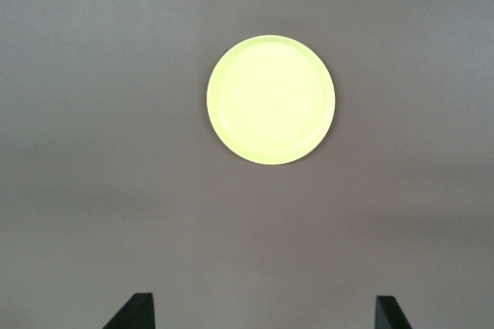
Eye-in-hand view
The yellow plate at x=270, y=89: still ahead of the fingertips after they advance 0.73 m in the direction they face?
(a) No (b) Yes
(a)
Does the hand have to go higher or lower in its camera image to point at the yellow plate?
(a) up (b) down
(a)
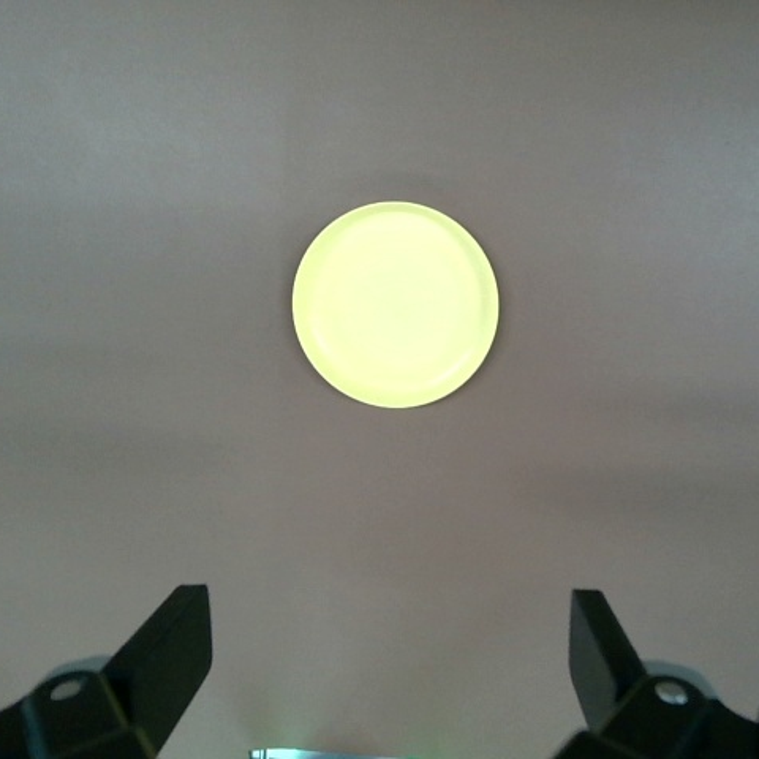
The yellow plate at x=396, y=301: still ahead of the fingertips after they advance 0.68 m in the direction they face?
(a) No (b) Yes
(a)
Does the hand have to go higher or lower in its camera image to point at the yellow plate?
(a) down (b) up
(b)
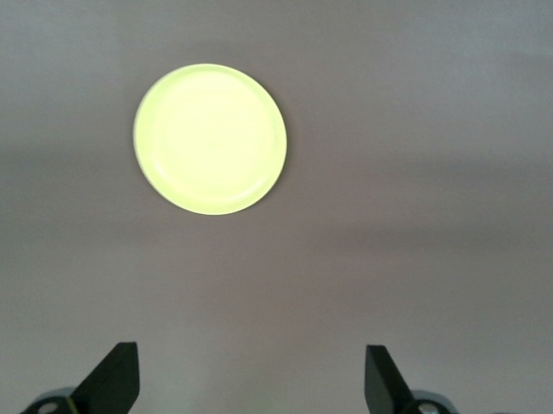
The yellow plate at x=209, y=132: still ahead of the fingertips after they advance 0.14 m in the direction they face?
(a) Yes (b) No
(a)
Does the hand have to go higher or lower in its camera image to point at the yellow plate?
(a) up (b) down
(a)
